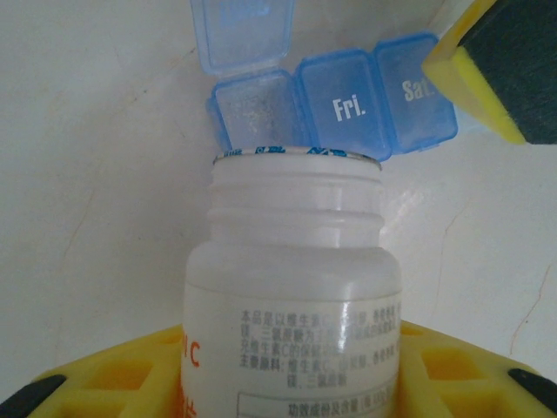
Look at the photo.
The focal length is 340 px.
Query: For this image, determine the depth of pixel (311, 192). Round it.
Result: 6 centimeters
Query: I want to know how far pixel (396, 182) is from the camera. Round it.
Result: 14 centimeters
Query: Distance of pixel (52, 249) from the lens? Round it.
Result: 11 centimeters
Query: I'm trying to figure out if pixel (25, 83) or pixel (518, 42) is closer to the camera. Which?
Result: pixel (518, 42)
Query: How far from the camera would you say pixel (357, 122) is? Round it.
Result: 11 centimeters
